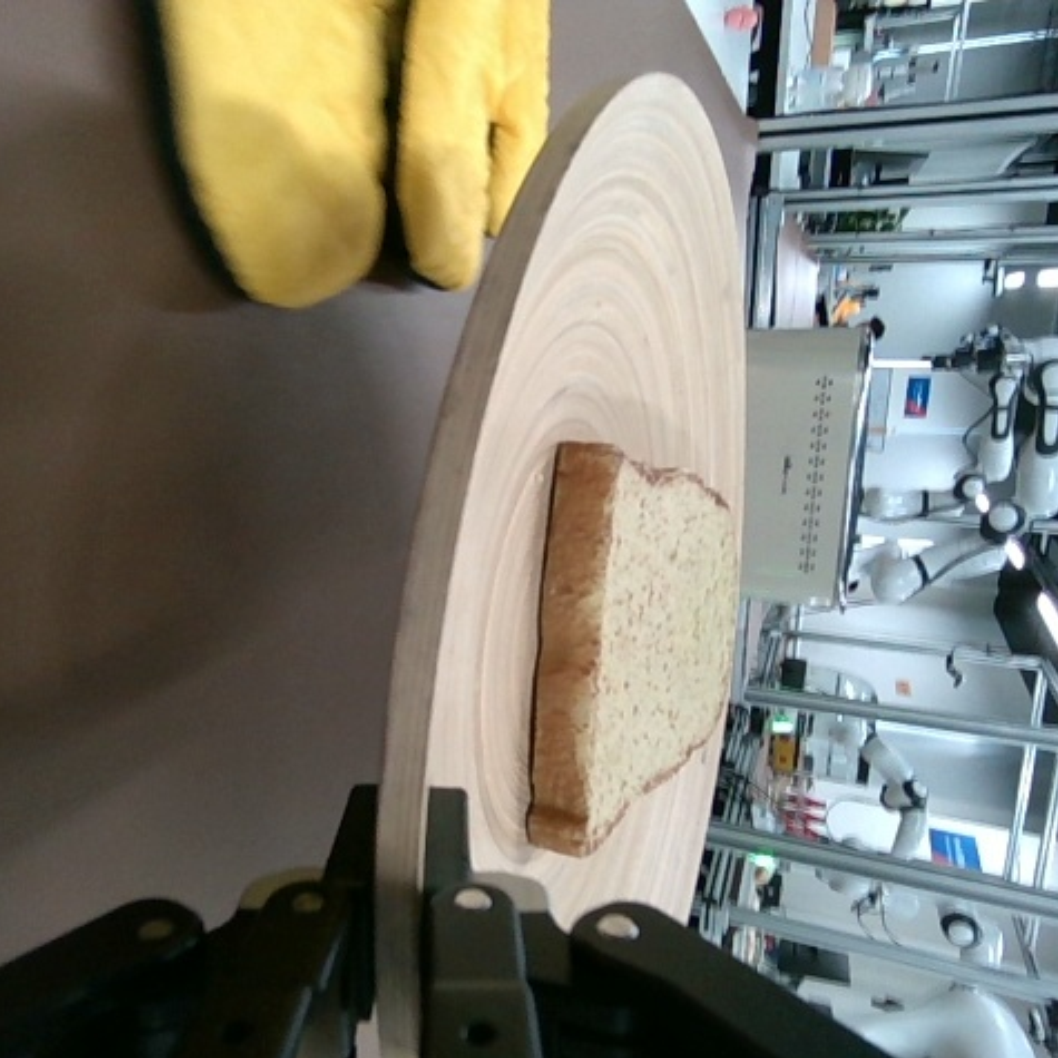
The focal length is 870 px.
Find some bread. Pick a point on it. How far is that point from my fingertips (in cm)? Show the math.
Where the fingertips would meet: pixel (407, 870), depth ~ 16.4 cm
Bread: pixel (640, 551), depth ~ 23.0 cm
Ahead = object depth - fingertip depth = 23.0 - 16.4 = 6.6 cm
Right of the fingertips ~ 5.8 cm
Down from the fingertips ~ -6.0 cm
Straight-line distance = sqrt(ahead**2 + right**2 + down**2) = sqrt(6.6**2 + 5.8**2 + (-6.0)**2) = 10.6 cm
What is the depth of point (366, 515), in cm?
31.7
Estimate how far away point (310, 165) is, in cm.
23.7
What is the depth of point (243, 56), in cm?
21.2
